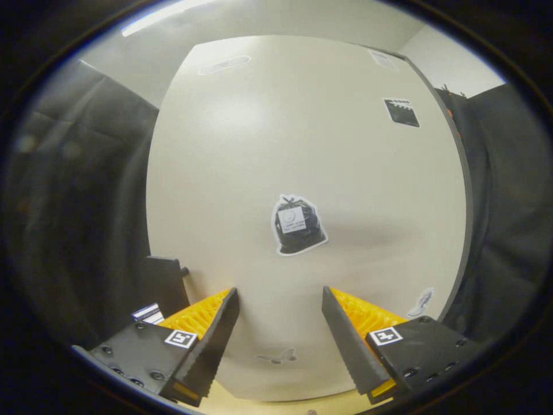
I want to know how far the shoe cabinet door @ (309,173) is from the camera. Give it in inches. 5.8
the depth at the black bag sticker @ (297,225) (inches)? 5.7
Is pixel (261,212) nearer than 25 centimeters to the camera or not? yep
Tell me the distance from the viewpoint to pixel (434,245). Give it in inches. 5.1
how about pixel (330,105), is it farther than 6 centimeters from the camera yep
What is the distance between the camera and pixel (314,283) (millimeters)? 139
